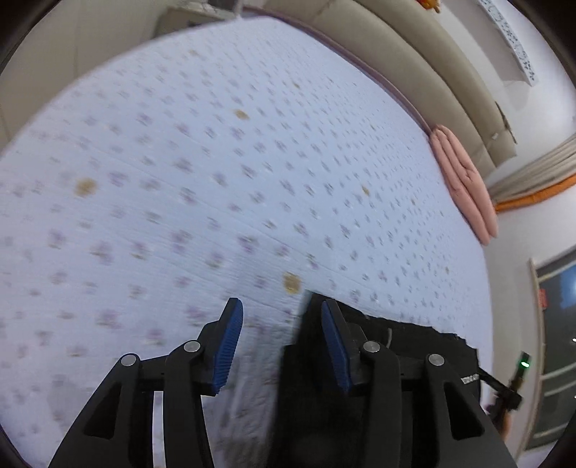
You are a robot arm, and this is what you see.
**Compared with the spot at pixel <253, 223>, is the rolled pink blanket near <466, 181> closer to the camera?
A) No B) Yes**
A

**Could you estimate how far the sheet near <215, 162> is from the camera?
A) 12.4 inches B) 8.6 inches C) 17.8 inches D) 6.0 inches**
B

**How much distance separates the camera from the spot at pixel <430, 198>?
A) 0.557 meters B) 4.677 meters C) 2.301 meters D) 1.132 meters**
A

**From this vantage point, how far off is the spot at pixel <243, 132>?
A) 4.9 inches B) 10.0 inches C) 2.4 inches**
B

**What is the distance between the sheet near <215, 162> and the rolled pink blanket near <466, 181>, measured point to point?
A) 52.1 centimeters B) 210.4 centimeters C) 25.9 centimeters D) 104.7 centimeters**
D

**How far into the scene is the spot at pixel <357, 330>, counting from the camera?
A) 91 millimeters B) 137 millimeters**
A

